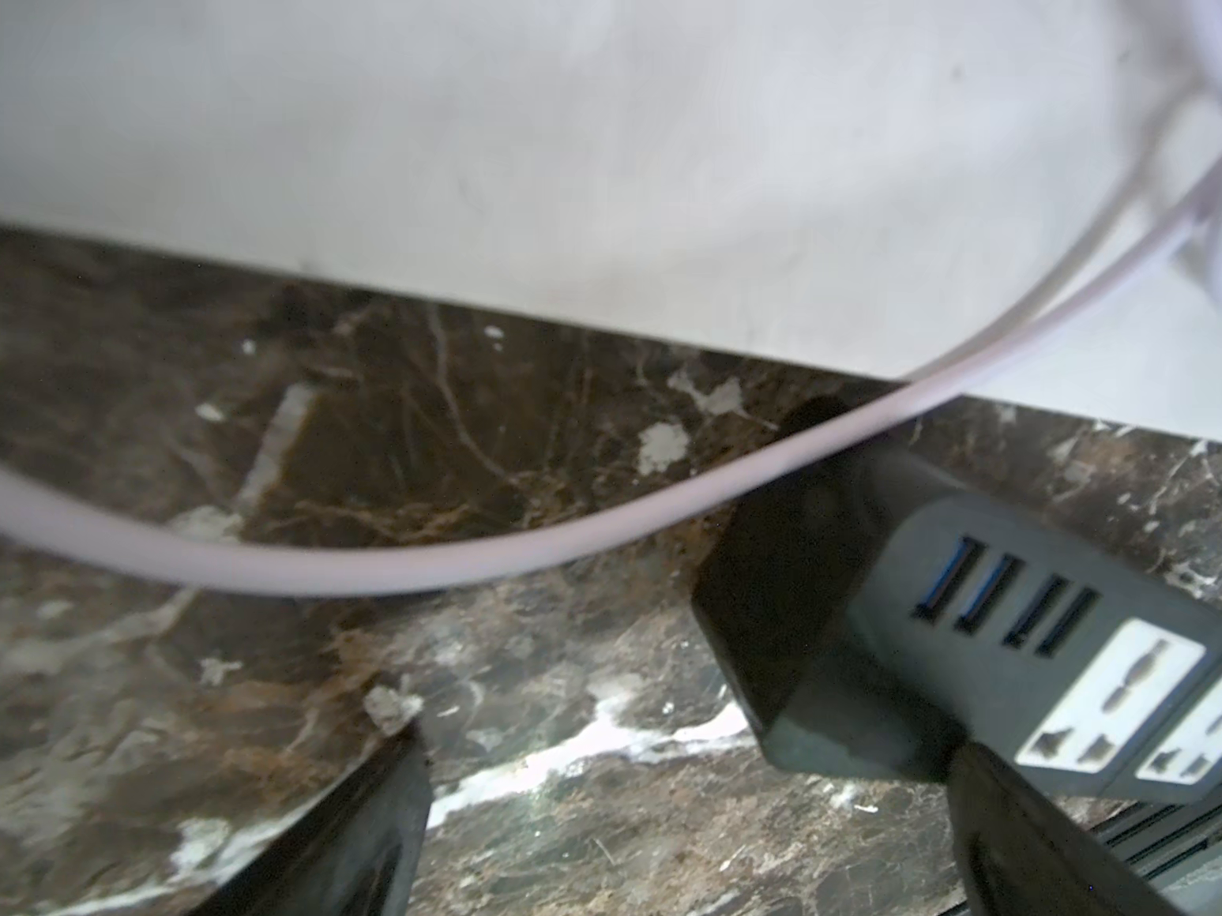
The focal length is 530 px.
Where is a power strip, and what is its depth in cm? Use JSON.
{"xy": [910, 620], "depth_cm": 7.4}
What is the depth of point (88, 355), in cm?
6.0
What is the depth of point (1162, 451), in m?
0.126
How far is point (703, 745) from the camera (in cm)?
12.1
